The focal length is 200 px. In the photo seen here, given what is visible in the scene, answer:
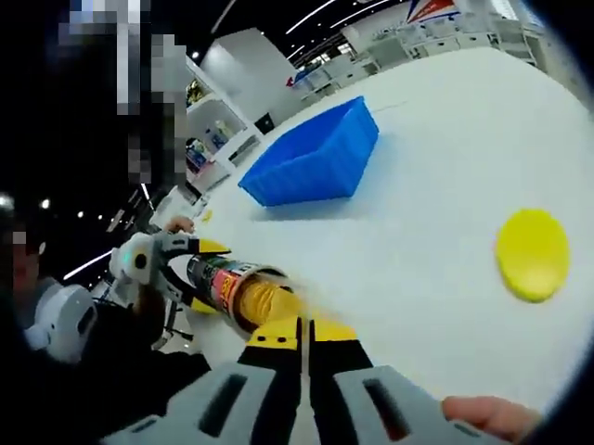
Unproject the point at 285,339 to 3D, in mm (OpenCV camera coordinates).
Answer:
(-10, 54, 80)

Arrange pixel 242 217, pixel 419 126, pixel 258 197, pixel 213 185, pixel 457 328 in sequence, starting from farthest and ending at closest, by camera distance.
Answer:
pixel 213 185 → pixel 242 217 → pixel 258 197 → pixel 419 126 → pixel 457 328

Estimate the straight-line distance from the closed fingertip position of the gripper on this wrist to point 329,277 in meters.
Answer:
0.056

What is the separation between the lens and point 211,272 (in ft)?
0.638

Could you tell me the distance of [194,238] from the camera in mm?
260

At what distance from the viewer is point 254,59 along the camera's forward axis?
7.193ft

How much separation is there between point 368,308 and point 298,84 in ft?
9.668

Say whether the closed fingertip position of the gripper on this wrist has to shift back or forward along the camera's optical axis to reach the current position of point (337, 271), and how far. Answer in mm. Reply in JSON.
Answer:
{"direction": "forward", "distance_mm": 55}

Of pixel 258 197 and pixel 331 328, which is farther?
pixel 258 197

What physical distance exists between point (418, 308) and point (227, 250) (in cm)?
24.9

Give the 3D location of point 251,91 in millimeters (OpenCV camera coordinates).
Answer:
(-821, -1987, 2373)

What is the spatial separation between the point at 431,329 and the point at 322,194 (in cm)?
21.2

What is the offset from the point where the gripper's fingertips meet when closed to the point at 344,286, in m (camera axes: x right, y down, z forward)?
(0.022, 0.001, 0.037)

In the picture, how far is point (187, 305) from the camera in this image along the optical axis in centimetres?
23.8

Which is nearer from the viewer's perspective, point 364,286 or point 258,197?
point 364,286

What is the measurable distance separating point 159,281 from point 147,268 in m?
0.033

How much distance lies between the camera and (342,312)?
14.9 cm

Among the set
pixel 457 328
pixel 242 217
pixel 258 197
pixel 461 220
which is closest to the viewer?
pixel 457 328

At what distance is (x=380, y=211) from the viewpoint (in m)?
0.195

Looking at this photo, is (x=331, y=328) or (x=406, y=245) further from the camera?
(x=406, y=245)

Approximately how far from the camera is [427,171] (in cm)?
18.3

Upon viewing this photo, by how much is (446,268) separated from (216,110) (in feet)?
4.936

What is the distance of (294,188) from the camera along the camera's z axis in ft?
0.931

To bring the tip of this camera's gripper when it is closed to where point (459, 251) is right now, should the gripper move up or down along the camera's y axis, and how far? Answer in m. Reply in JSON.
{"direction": "up", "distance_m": 0.034}

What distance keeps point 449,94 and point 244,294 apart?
0.467 m

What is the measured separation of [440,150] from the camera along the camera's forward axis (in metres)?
0.186

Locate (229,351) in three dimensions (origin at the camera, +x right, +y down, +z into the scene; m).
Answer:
(-0.096, 0.160, 0.192)
